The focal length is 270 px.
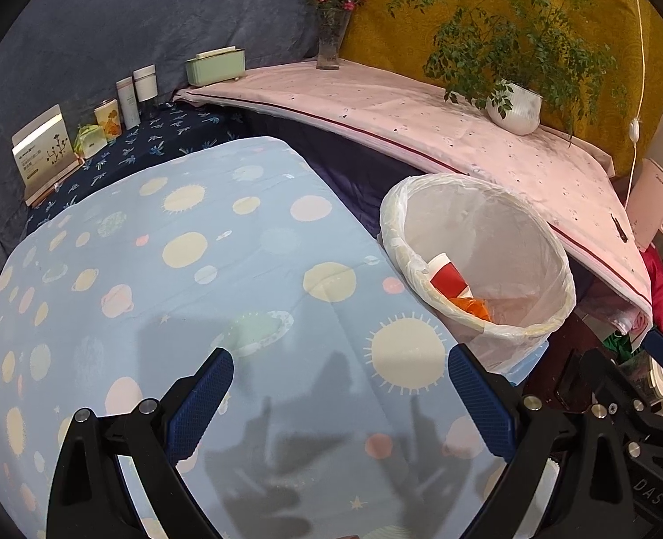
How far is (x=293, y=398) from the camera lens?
0.18 metres

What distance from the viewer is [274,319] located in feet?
0.71

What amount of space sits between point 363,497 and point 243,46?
1.27 m

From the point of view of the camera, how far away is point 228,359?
0.346ft

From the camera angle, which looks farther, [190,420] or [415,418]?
[415,418]

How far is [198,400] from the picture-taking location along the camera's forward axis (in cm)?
7.8

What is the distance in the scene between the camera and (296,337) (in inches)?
8.18

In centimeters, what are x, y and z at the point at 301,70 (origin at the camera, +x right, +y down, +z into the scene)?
(-12.0, -76.7, 84.5)

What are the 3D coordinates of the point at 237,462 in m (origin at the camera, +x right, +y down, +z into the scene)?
(-0.065, 0.130, 0.142)

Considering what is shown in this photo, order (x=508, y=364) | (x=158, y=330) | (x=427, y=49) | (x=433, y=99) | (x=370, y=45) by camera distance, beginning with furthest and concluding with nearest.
(x=370, y=45)
(x=427, y=49)
(x=433, y=99)
(x=508, y=364)
(x=158, y=330)

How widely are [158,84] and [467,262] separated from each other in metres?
1.10

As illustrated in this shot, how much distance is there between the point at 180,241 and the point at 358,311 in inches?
8.16

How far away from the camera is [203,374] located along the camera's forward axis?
3.44 inches

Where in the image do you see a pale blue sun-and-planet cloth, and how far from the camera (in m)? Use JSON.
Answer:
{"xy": [196, 256], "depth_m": 0.258}

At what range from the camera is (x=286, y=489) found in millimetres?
133

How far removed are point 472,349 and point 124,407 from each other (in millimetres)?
310

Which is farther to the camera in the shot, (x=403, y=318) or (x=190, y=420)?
(x=403, y=318)

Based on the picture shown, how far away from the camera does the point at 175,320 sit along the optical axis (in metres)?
0.21
